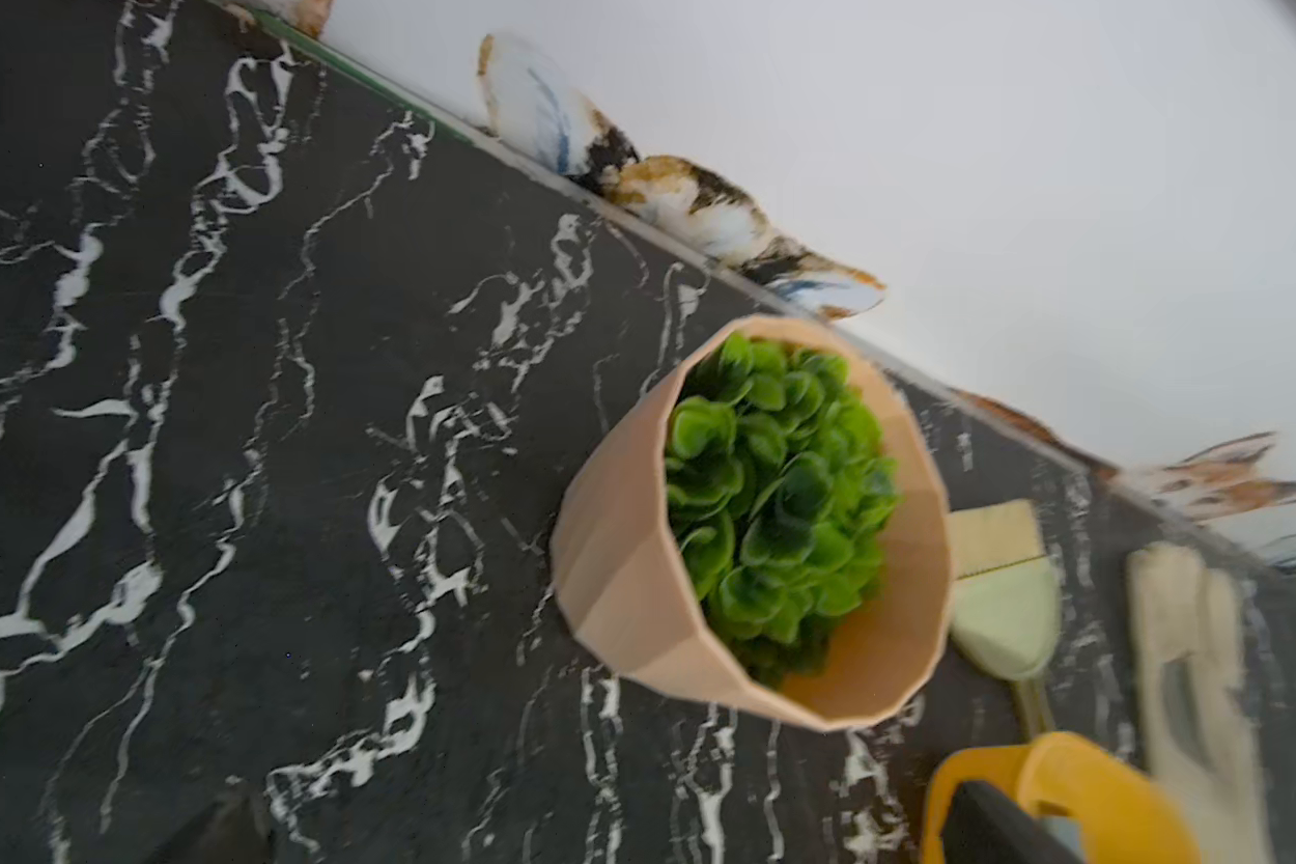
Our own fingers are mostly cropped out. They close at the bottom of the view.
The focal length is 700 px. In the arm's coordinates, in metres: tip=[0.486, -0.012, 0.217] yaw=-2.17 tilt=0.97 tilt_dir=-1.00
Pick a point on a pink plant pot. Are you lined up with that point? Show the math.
Pink plant pot: pixel (625, 595)
Going straight down, the gripper lands at: (348, 770)
Gap right in the picture: about 0.069 m
Gap up in the picture: about 0.052 m
Picture right, in the arm's axes = (cos(yaw), sin(yaw)) = (cos(-2.17), sin(-2.17)) = (-0.564, -0.826)
Picture up, in the arm's axes = (-sin(yaw), cos(yaw)) = (0.826, -0.564)
Move = gap right * picture right + gap up * picture up = 0.069 * (-0.564, -0.826) + 0.052 * (0.826, -0.564) = (0.004, -0.086) m
Goal = tip + move = (0.486, -0.012) + (0.004, -0.086) = (0.490, -0.098) m
Distance to move = sqrt(0.004^2 + (-0.086)^2) = 0.086 m
Lined up (within 0.02 m)? 0.086 >= 0.02, so no
